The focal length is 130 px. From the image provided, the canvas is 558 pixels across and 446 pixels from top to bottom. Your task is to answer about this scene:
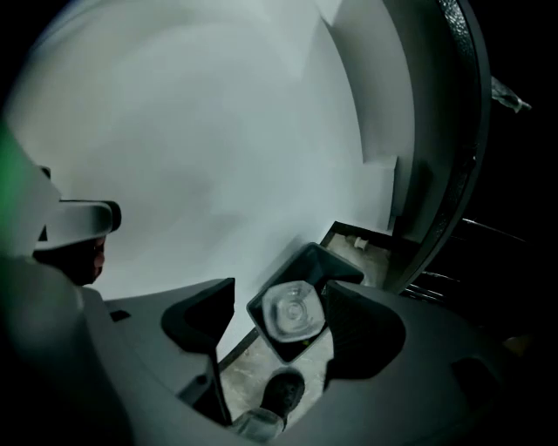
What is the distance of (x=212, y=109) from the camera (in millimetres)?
199

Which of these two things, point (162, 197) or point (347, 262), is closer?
point (162, 197)

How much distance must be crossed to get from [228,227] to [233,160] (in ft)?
0.491

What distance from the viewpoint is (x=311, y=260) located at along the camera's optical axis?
390mm

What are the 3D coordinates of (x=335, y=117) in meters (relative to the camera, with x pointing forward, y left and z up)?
(0.330, -0.177, 0.313)

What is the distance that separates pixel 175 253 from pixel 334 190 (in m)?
0.572

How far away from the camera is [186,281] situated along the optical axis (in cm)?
24.3

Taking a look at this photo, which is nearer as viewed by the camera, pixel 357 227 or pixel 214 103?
pixel 214 103

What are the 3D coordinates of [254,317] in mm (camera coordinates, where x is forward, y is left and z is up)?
(279, 60, -249)

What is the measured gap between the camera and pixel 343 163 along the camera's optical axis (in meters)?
0.424

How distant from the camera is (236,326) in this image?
363 millimetres

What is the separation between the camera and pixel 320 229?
22.21 inches

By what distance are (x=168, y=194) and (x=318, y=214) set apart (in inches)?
19.53

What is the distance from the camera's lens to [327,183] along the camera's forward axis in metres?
0.518

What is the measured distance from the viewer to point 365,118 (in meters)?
0.317

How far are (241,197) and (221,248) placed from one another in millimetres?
129

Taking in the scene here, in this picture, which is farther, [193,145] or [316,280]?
[316,280]

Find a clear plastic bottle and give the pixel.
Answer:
[293, 312]

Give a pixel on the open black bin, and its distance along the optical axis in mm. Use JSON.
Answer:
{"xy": [309, 257], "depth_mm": 382}
